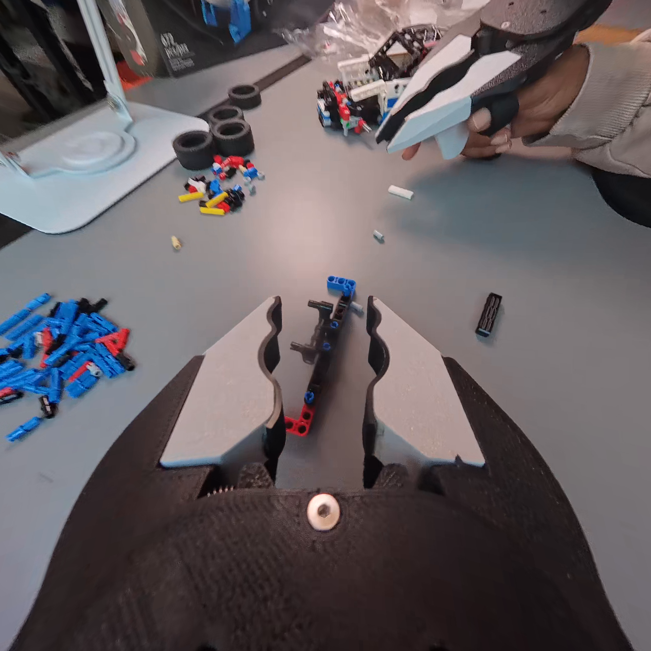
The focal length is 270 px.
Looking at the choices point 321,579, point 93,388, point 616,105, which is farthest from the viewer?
point 616,105

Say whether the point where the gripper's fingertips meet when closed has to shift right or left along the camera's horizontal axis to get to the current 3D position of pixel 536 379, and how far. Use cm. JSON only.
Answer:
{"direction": "right", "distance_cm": 14.0}

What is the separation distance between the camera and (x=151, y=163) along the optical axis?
301mm

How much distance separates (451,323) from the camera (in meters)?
0.203

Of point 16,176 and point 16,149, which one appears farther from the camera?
point 16,149

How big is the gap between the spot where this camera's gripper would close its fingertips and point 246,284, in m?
0.097

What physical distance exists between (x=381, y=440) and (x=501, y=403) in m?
0.143

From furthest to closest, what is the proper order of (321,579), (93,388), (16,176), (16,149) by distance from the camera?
(16,149) > (16,176) > (93,388) > (321,579)

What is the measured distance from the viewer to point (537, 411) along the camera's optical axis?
17.1cm

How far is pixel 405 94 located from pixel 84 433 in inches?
13.45

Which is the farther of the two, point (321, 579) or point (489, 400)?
point (489, 400)

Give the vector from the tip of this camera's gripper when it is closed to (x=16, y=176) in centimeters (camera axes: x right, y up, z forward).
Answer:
(-32.8, 14.3, 13.7)

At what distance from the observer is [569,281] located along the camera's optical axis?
22.1cm

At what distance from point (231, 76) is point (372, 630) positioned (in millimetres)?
593

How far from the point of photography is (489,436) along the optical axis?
0.223ft

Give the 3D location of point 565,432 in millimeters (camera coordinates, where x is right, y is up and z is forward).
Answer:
(145, -64, 165)

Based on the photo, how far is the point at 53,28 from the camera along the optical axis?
131.8cm

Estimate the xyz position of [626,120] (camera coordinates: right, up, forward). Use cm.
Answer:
(26.4, 17.9, 24.0)

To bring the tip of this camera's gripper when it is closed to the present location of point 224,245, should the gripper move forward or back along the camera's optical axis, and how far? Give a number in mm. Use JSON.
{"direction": "forward", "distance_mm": 92}

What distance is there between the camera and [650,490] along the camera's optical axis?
15.0 centimetres

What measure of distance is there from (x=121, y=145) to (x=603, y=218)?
504mm

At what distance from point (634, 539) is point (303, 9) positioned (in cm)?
74.8

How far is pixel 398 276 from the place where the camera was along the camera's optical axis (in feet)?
0.741

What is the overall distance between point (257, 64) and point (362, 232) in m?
0.417

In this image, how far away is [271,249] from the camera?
24.2 cm

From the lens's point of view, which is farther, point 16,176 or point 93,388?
point 16,176

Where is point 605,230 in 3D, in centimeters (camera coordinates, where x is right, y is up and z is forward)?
(25.5, 8.7, 24.9)
